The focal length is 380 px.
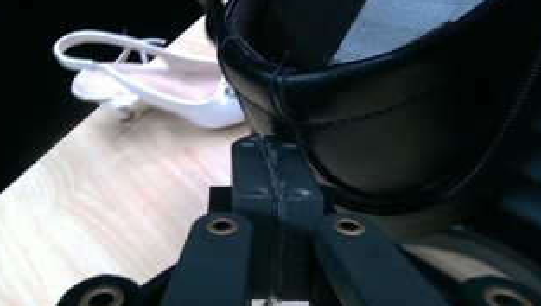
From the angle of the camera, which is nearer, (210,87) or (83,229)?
(83,229)

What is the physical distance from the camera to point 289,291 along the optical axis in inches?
3.37

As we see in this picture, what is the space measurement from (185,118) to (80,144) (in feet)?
0.50

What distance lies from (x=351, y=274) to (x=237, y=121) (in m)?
0.30

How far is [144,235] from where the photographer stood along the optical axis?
0.32 m

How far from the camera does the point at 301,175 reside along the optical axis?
0.293 feet

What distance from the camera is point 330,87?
0.09 meters

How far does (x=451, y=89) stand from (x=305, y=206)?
2.34 inches

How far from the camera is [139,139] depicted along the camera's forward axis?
398mm

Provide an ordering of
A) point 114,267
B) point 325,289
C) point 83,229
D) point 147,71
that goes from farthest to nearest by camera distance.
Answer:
point 147,71 > point 83,229 > point 114,267 > point 325,289

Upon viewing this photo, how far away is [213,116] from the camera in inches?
13.85

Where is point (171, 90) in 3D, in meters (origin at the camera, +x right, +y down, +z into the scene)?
(-0.100, -0.063, 0.372)

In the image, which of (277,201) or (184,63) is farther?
(184,63)

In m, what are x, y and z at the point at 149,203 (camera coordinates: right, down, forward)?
(-0.114, 0.047, 0.343)

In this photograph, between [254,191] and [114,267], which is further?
[114,267]

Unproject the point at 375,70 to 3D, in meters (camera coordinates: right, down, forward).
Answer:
(0.025, -0.020, 0.093)

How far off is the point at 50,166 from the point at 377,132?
0.41 m

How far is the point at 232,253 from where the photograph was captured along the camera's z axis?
0.213 feet

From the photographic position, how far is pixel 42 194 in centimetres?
39.1

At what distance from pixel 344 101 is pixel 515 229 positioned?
100mm

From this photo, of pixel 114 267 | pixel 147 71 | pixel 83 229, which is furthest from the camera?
pixel 147 71

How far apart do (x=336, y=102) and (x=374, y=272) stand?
40 mm

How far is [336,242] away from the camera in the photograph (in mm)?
70
